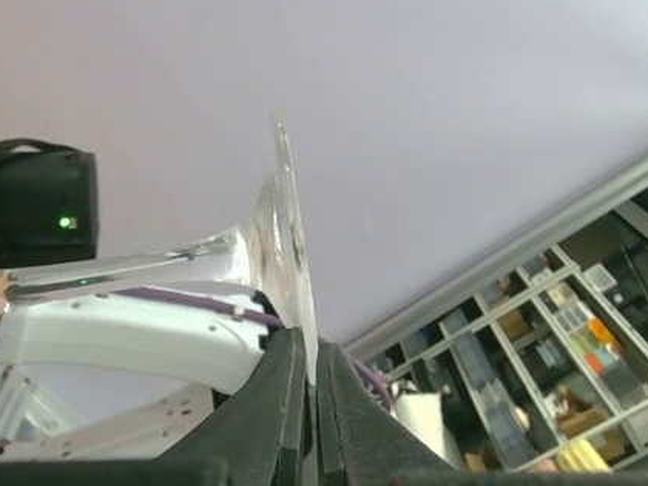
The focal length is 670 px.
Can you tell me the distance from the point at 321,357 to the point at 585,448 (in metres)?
4.268

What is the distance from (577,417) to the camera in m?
4.192

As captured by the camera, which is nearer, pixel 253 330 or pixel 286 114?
pixel 253 330

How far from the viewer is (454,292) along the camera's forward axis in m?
0.837

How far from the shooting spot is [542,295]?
4938 mm

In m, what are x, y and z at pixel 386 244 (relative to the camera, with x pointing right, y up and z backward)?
(0.076, -0.002, -0.817)

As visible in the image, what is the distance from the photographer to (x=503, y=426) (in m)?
4.317

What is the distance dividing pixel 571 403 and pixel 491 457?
24.61 inches

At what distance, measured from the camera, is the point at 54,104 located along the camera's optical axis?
0.707 meters

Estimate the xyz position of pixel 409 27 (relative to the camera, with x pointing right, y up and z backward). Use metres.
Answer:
(0.089, 0.226, -0.704)

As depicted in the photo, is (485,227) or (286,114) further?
(485,227)

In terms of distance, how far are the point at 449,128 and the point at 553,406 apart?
3992 millimetres

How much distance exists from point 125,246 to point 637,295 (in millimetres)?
4663

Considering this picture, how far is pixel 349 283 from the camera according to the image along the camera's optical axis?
837 mm

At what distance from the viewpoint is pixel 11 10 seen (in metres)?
0.662

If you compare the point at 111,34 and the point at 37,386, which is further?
the point at 37,386

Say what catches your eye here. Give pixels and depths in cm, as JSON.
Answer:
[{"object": "shelves", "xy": [556, 363], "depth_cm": 452.6}]

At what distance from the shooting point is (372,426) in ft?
0.297
